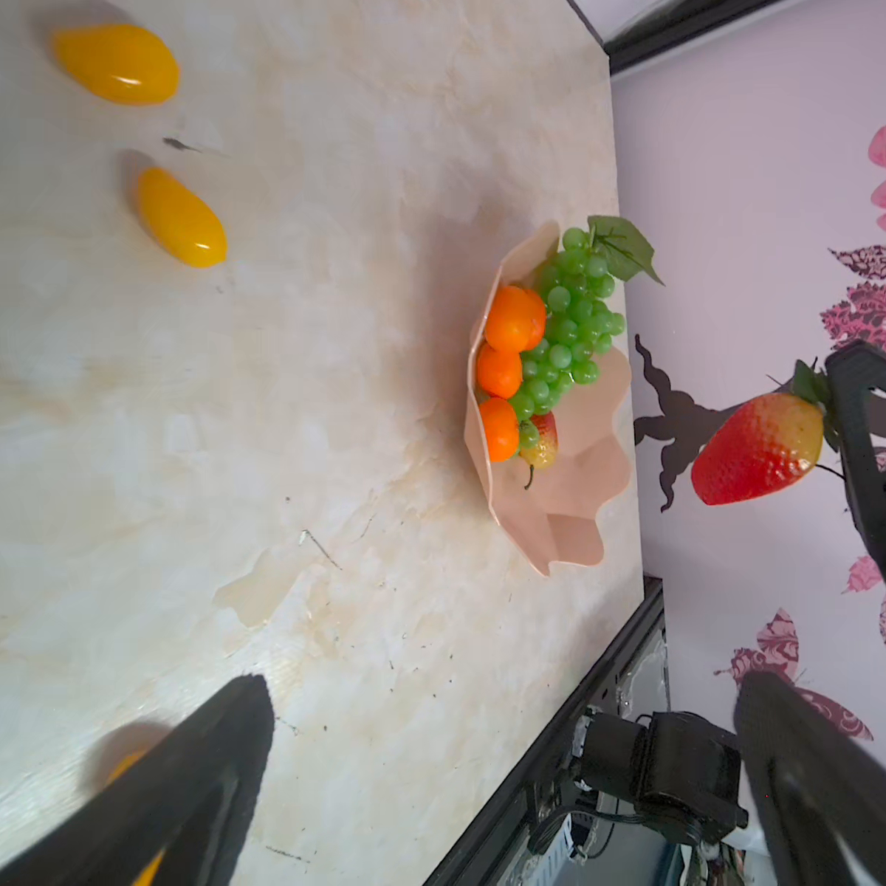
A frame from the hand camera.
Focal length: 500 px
distance gripper fingertips→the tangerine at (500, 416), in centimetres? Roughly is fine. Return JSON.
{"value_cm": 26}

Give the straight-line distance between the strawberry at (760, 453) and the tool tip. Give it in centimetres. Roughly is fine. Return JSON.
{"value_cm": 16}

In the direction the gripper is pointing, how far off is the fruit bowl at (544, 514), in centimetres? Roughly is fine. Return JSON.
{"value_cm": 28}

tool tip to the leaf at (618, 235), distance please
Give it in centimetres. Roughly is fine. Return JSON.
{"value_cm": 35}

